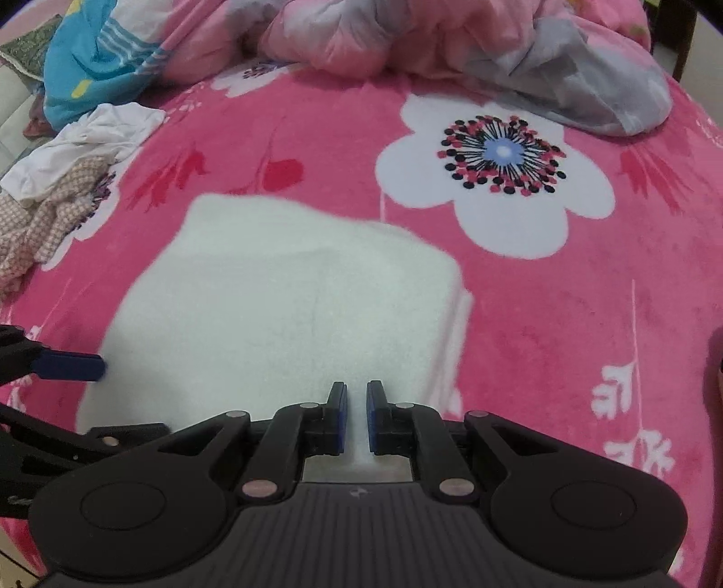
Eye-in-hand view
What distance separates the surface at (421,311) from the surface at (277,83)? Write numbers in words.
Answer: four hundred sixty-nine millimetres
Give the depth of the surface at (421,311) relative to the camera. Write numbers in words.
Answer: one hundred seventy millimetres
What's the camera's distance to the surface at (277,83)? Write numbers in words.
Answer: four hundred thirty-one millimetres
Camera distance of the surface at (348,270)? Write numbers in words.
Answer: one hundred eighty-eight millimetres
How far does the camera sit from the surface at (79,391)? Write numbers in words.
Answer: two hundred thirty-four millimetres
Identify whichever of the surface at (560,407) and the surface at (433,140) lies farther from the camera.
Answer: the surface at (433,140)
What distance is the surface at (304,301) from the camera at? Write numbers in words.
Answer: one hundred seventy-eight millimetres
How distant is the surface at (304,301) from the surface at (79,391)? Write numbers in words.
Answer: two hundred fifty-five millimetres
